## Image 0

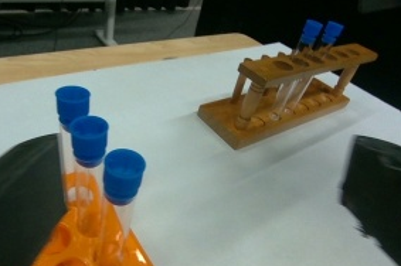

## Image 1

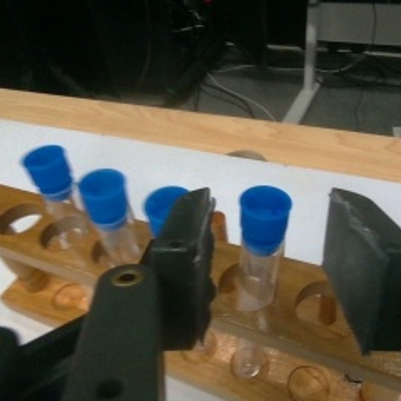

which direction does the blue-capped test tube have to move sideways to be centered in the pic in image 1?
right
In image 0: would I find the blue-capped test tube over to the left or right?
left
